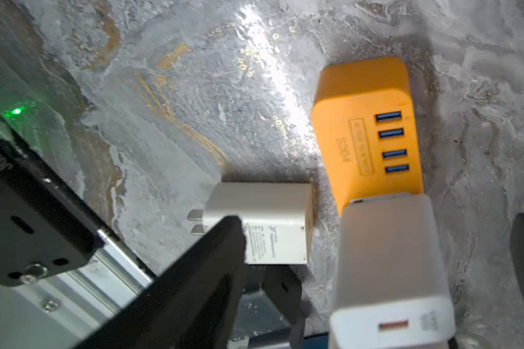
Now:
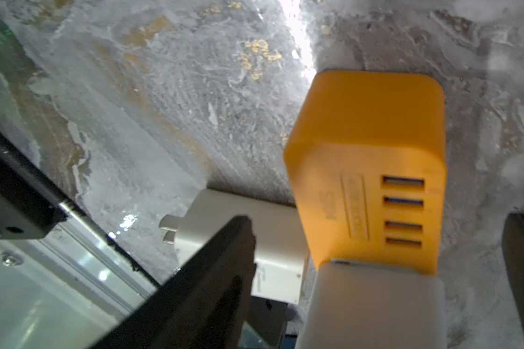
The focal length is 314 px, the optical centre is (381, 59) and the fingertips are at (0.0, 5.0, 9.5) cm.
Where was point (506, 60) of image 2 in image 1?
[411, 26]
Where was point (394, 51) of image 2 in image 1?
[339, 34]
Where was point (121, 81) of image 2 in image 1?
[152, 100]
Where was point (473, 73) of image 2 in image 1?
[393, 40]
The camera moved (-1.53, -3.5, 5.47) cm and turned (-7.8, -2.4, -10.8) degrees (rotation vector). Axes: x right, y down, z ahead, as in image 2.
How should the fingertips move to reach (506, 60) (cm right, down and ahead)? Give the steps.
Same point in image 1: (411, 26)
Lens distortion: small
Without the rotation = (411, 26) rotated by (7.8, 2.4, 10.8) degrees = (435, -10)
Disparity in x = 435 - 506 = -71 px
Pixels from centre = 435 - 381 = 54 px
Depth = (focal length · move right - pixels from centre · move ahead) / disparity = (314 · (-1.53) - 54 · 5.47) / (-71) = (-480.42 - 295.38) / (-71) = -775.8 / (-71) = 10.9 cm
Right of the camera = (x - centre x) · depth / focal length = (506 - 381) · 10.9 / 314 = 4.3 cm
Down from the camera = (y - centre y) · depth / focal length = (60 - 59) · 10.9 / 314 = 0.0 cm
From the fingertips = (right, down, depth) - fingertips = (4.3, 0.0, 10.9) - (0.0, 5.0, 9.5) = (4.3, -5.0, 1.4) cm
Between the fingers? no
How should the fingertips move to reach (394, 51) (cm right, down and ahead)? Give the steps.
Same point in image 1: (339, 34)
Lens distortion: small
Without the rotation = (339, 34) rotated by (7.8, 2.4, 10.8) degrees = (361, -16)
Disparity in y = -16 - 51 = -67 px
Pixels from centre = -16 - 59 = -75 px
Depth = (focal length · move down - pixels from centre · move ahead) / disparity = (314 · (-3.5) - (-75) · 5.47) / (-67) = (-1099 - (-410.25)) / (-67) = -688.75 / (-67) = 10.3 cm
Right of the camera = (x - centre x) · depth / focal length = (394 - 381) · 10.3 / 314 = 0.4 cm
Down from the camera = (y - centre y) · depth / focal length = (51 - 59) · 10.3 / 314 = -0.3 cm
From the fingertips = (right, down, depth) - fingertips = (0.4, -0.3, 10.3) - (0.0, 5.0, 9.5) = (0.4, -5.3, 0.8) cm
Between the fingers? no
